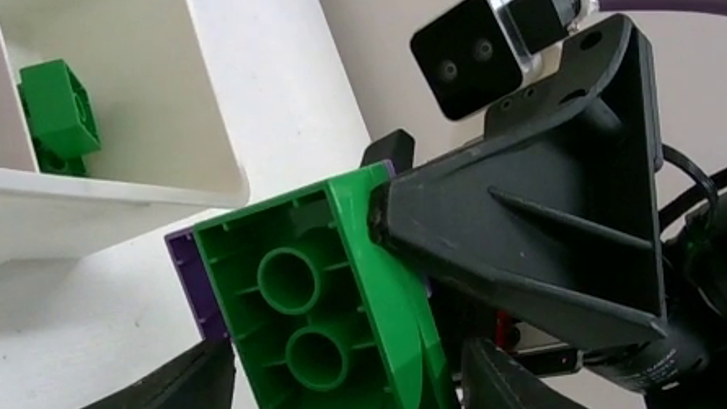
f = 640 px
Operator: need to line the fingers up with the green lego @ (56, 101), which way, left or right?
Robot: With the gripper as reference, the green lego @ (56, 101) sits to the left.
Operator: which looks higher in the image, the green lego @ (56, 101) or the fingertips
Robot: The green lego @ (56, 101) is higher in the image.
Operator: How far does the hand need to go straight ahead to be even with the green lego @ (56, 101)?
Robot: The remaining forward travel before the fingers are even with the green lego @ (56, 101) is 5.8 inches.
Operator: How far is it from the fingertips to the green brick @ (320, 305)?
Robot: The green brick @ (320, 305) lies roughly 0.9 inches from the fingertips.
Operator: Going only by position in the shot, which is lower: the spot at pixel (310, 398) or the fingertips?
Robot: The spot at pixel (310, 398) is lower in the shot.
